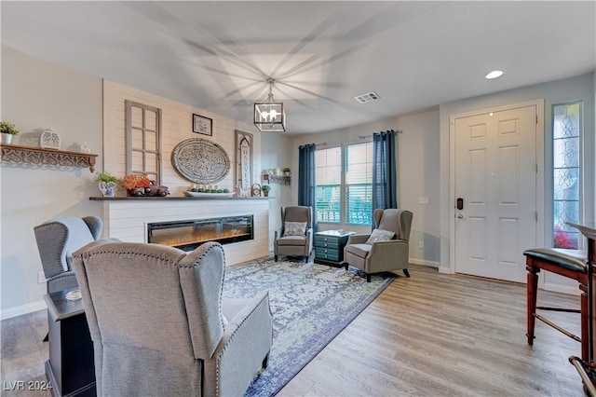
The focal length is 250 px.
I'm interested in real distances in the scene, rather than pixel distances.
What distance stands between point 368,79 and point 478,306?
284cm

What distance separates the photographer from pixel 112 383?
3.55 ft

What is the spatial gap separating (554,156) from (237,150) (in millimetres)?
4665

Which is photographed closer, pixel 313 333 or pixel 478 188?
pixel 313 333

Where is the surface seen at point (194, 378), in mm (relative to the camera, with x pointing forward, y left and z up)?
(1001, 419, -727)

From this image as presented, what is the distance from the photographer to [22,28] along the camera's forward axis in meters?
2.16

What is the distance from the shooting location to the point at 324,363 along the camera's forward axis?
1.74 meters

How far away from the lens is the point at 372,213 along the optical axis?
4.48m

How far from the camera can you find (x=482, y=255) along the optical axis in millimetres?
3559

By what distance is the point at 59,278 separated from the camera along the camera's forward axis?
1.92 meters

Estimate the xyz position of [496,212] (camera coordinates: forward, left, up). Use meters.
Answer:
(3.46, -2.77, -0.19)

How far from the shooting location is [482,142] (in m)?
3.55

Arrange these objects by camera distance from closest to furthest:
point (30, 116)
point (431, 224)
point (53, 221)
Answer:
point (53, 221), point (30, 116), point (431, 224)

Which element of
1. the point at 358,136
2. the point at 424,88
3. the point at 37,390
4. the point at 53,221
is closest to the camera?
the point at 37,390

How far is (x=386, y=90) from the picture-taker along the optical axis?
3404 mm

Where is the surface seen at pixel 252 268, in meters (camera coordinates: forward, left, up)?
(3.98, 0.73, -1.13)

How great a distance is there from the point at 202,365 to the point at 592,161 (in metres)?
4.41

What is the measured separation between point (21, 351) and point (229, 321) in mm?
1892

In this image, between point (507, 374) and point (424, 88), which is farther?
point (424, 88)

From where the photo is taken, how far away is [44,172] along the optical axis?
269cm

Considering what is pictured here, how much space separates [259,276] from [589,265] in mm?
3203

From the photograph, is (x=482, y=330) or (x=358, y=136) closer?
(x=482, y=330)

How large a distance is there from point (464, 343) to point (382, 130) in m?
3.72
